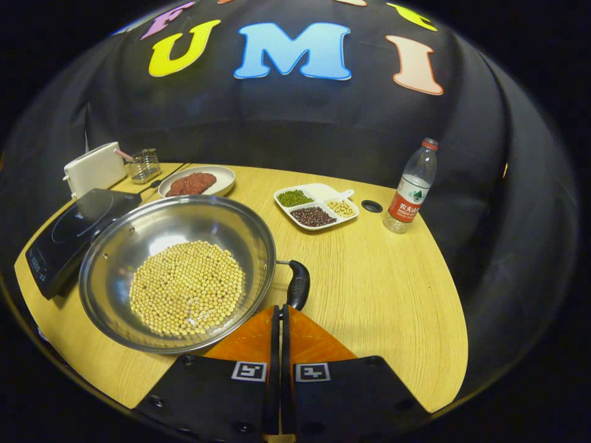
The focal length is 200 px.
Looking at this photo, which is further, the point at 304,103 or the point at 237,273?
the point at 304,103

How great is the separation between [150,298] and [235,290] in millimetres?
127

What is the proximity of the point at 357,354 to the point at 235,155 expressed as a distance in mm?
715

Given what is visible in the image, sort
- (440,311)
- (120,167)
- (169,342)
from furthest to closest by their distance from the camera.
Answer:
(120,167) > (440,311) > (169,342)

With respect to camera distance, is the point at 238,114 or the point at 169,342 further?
the point at 238,114

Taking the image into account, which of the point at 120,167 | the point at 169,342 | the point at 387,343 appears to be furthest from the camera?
the point at 120,167

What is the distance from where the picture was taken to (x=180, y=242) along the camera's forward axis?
0.969ft

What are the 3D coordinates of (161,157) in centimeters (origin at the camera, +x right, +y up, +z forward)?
(-57.2, 31.9, 67.1)

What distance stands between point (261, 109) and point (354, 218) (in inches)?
18.75

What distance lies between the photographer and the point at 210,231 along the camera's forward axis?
0.310m

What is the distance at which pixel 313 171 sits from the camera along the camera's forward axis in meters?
0.642

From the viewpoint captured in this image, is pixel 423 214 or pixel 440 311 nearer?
pixel 440 311

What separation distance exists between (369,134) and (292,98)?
0.266 m

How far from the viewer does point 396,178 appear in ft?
1.963

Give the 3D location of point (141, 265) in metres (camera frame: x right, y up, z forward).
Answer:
(-0.246, -0.079, 0.239)

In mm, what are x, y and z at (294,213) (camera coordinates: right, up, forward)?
(-2, 18, 407)

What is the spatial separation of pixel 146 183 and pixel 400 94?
2.838 ft

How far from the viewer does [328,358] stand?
2.96 inches

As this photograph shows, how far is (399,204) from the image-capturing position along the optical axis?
36.8cm

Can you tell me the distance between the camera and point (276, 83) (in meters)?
0.472

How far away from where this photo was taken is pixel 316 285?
276 mm

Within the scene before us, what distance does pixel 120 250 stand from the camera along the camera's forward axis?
22.3 cm

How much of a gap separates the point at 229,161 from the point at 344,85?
1.637 ft
